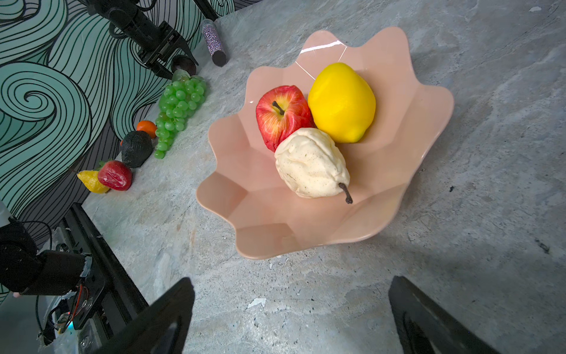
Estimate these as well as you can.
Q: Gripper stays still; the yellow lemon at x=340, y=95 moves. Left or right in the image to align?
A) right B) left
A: B
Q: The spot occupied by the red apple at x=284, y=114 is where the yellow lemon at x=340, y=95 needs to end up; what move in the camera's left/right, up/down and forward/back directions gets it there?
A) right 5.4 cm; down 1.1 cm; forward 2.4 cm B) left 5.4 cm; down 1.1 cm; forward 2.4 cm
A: B
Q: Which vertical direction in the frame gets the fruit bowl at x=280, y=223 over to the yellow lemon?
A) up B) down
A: A
